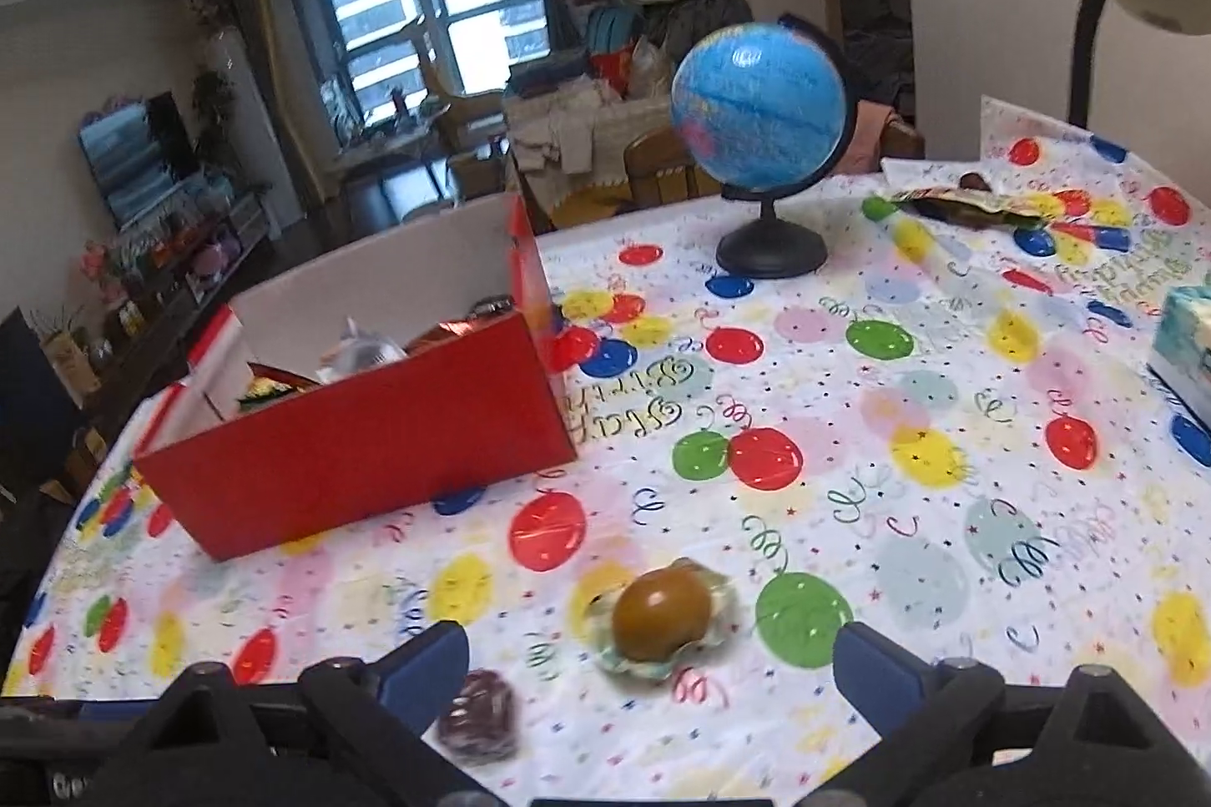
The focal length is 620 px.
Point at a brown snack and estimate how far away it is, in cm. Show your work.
Position in the image: (664, 609)
Opposite edges: (614, 641), (707, 586)
Size in pixels = √((707 - 614)² + (641 - 586)²) = 108 px
Actual size ≈ 4.6 cm
Distance from the camera = focal length × actual size / size in pixels = 620 × 4.6 / 108 = 26.4 cm
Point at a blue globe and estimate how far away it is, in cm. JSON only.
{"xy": [757, 97], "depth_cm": 36.1}
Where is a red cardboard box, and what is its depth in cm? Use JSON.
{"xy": [465, 414], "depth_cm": 32.2}
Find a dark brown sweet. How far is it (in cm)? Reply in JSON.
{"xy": [479, 726], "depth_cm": 23.6}
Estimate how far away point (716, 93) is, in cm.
37.0
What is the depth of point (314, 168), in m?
3.79
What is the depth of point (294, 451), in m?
0.31
